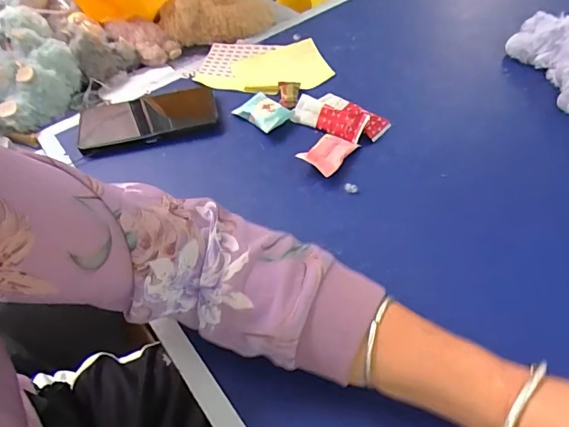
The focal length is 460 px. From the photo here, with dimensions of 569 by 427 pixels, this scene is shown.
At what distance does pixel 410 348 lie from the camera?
0.29 meters

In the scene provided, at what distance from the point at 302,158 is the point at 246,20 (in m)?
0.28

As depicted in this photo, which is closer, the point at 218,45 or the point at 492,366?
the point at 492,366

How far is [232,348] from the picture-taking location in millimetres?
342

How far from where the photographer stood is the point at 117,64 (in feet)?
2.14

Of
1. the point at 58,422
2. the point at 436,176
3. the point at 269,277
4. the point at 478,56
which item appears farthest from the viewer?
the point at 478,56

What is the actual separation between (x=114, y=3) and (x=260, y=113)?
1.076ft

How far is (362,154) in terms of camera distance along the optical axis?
50.3cm

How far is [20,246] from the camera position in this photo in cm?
23.7

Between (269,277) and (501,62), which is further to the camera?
(501,62)

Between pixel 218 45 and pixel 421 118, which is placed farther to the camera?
pixel 218 45

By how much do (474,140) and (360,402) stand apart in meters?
0.33

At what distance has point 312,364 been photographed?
1.080 feet

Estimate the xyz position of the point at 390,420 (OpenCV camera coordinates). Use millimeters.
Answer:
(75, 146, 322)

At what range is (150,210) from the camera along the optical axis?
306mm

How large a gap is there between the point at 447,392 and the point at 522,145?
1.134ft

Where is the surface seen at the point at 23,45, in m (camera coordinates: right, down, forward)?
(-0.337, -0.216, 0.587)

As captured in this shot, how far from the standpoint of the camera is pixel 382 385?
302 mm

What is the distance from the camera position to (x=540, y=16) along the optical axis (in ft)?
1.86

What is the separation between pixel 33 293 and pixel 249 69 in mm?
444

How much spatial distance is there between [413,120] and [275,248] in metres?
0.30

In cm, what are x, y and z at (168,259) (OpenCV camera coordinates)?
(-7.7, 3.0, 30.3)

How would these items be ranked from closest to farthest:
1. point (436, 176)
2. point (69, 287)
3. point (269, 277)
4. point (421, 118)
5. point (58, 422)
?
1. point (69, 287)
2. point (269, 277)
3. point (58, 422)
4. point (436, 176)
5. point (421, 118)
